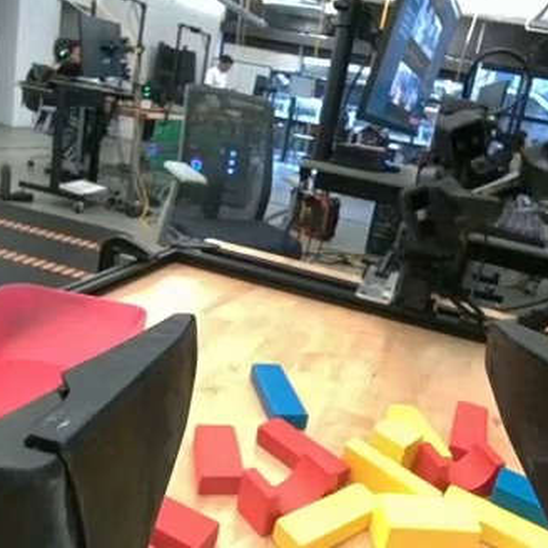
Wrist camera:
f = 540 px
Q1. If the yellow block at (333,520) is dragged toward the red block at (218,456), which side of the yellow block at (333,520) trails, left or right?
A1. right

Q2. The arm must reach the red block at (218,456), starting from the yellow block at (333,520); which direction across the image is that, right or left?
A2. left

